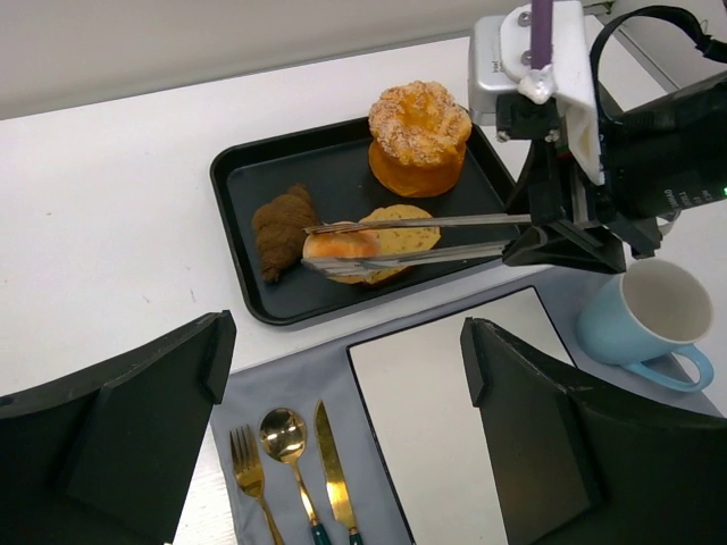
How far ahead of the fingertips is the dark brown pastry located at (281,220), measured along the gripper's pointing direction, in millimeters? 254 millimeters or so.
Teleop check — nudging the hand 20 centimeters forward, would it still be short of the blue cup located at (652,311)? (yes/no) no
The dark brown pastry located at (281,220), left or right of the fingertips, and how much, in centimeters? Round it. Maybe 8 centimeters left.
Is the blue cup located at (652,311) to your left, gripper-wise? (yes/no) no
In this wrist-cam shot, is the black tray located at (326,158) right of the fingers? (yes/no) no
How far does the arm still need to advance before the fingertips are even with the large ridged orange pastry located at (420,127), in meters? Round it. About 0.38 meters, forward only.
